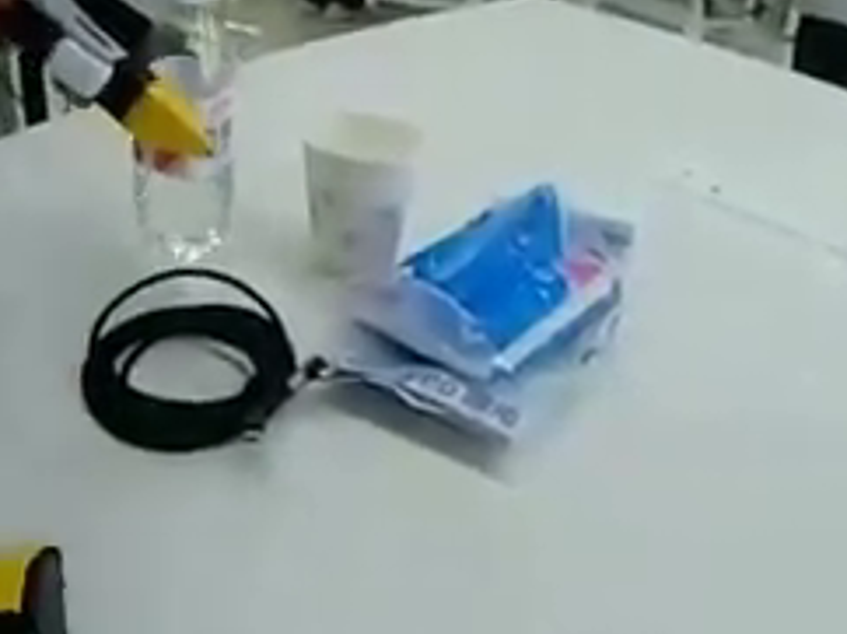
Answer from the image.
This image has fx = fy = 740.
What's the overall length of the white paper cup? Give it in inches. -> 3.9 inches
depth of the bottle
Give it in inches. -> 15.1 inches
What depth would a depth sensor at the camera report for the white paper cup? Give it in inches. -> 17.2 inches
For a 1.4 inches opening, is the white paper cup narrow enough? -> no
